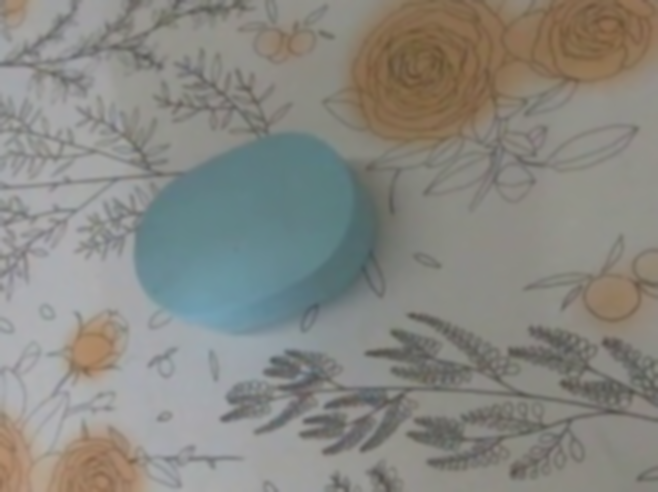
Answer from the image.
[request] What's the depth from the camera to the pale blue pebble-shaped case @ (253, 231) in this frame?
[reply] 7.9 inches.
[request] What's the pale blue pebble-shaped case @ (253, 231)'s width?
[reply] 2.3 inches.
